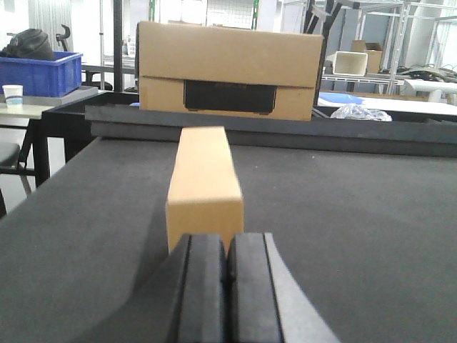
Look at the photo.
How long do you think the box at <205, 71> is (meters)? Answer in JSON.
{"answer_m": 0.46}
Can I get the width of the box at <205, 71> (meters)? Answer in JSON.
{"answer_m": 0.22}
